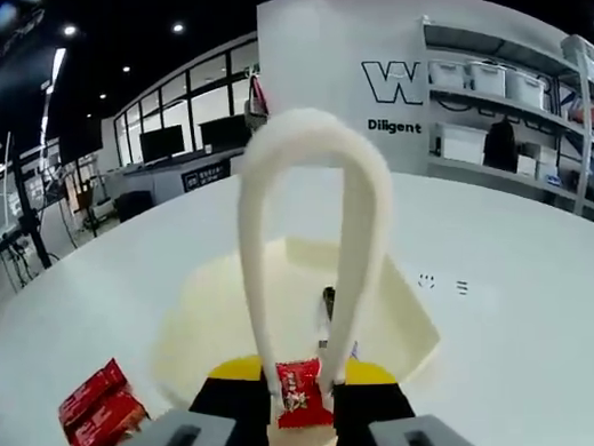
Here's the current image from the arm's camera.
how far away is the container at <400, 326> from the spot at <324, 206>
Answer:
13.0 in
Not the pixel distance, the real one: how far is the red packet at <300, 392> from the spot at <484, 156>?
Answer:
81.5 in
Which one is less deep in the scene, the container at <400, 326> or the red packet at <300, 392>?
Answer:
the red packet
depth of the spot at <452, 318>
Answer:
7.0 in
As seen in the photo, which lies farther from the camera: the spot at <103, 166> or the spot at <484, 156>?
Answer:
the spot at <103, 166>
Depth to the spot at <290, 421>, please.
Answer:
3.4 in
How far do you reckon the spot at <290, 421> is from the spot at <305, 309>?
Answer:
4.7 in
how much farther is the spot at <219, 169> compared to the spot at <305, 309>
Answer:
75.0 in
